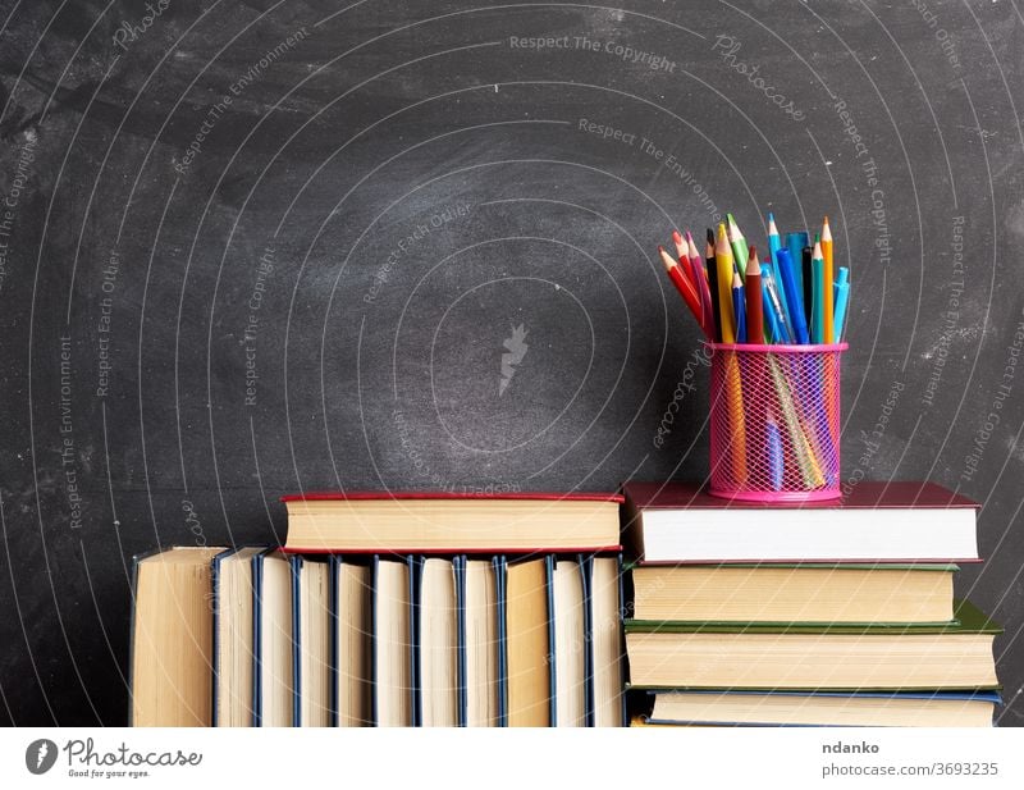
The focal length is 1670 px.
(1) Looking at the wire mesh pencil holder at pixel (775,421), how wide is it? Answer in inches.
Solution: about 3.2 inches
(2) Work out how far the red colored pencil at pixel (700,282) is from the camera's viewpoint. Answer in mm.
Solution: about 1083 millimetres
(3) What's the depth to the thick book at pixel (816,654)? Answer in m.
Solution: about 1.032 metres
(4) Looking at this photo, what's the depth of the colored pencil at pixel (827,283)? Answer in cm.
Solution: about 106.1 centimetres
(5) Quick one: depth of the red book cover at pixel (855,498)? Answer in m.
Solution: about 1.071 metres
